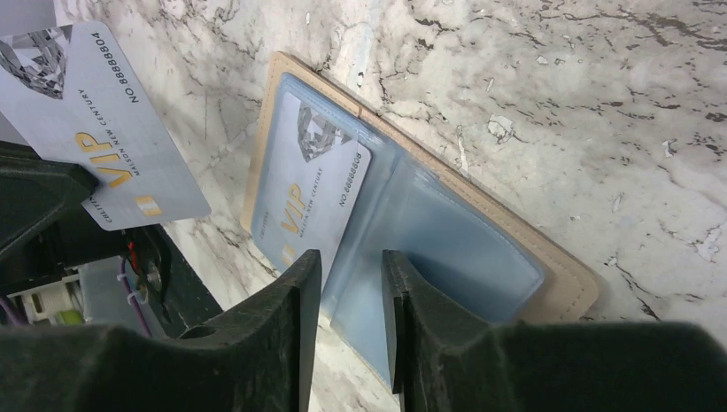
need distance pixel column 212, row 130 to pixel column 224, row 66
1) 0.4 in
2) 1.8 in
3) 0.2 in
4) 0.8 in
2)
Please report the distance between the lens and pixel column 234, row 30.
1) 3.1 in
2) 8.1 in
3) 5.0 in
2)
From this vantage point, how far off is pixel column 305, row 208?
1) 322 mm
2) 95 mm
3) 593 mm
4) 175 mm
4)
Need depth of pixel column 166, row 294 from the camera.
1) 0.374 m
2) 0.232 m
1)
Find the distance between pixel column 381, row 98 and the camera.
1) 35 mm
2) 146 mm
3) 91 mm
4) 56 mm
2)
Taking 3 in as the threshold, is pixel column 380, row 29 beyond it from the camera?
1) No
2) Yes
2)
